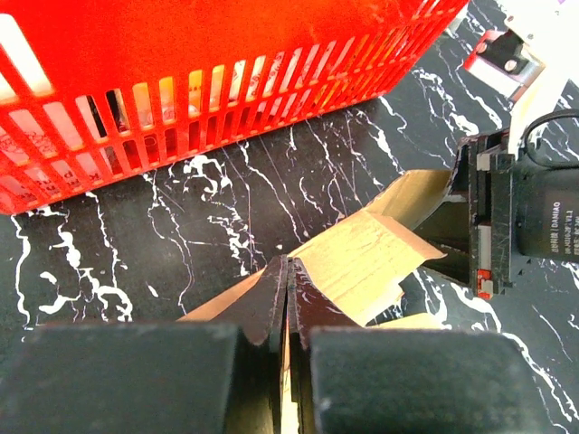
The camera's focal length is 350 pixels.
Question: the spot at pixel x=83, y=311 or the spot at pixel x=143, y=215 nearer to camera
Answer: The spot at pixel x=83, y=311 sits closer.

Question: I'd like to know which is nearer the camera: the spot at pixel x=428, y=203 or the spot at pixel x=109, y=18.
Answer: I'd say the spot at pixel x=109, y=18.

Question: Does the gap between the lens and the spot at pixel x=125, y=151 exceed 400 millimetres? Yes or no?
Answer: no

